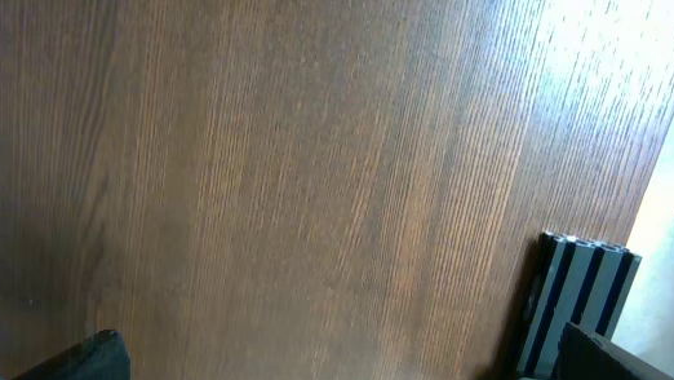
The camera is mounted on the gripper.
In this picture, how far from the camera is point [18, 243]?
1) 145 millimeters 2) 318 millimeters
Answer: 2) 318 millimeters
Between point [84, 193] and point [49, 131], how far is it?
1) 100 millimeters 2) 50 millimeters
Answer: 2) 50 millimeters
Is point [49, 131] at less than 200 millimeters from the camera?
1) Yes 2) No
Answer: 2) No
Distance from point [491, 109] to point [67, 23]?
1) 297 millimeters 2) 169 millimeters 3) 520 millimeters 4) 911 millimeters
Answer: 1) 297 millimeters
Measure point [462, 122] to point [431, 234], straight line.
1) 238 millimeters 2) 49 millimeters 3) 141 millimeters 4) 83 millimeters
Answer: 4) 83 millimeters
What depth would a depth sensor at the camera report for point [67, 23]?
1) 284 millimeters 2) 413 millimeters
Answer: 1) 284 millimeters
i need the depth for point [84, 193]
1) 144 millimeters 2) 308 millimeters 3) 67 millimeters 4) 31 millimeters
Answer: 2) 308 millimeters
